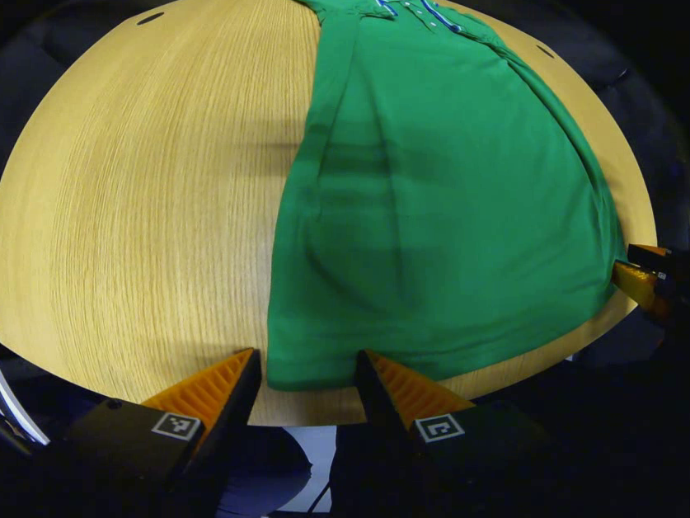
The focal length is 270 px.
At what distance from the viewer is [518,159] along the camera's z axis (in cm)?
16.4

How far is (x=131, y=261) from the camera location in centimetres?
12.5

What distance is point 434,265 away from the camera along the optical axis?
0.15 m

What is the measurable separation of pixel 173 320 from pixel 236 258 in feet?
0.19

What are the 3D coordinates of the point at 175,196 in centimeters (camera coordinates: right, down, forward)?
(-10.2, -4.3, 13.2)

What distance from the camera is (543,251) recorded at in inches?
6.30

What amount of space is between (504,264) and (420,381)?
103mm

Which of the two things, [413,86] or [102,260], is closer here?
[102,260]

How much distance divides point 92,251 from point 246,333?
130 millimetres

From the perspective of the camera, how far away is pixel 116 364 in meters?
0.12

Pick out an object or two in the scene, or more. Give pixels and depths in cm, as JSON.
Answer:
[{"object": "green collared polo shirt", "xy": [443, 223], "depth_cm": 15.0}, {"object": "pale wooden round table", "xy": [121, 199], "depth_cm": 12.5}]

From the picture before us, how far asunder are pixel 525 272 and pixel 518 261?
0.01 m

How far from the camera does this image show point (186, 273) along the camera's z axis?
131 millimetres

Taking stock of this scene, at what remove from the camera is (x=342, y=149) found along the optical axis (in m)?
0.15

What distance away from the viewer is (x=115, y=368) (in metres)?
0.12

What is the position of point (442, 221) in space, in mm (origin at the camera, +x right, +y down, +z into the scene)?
(59, -25, 149)
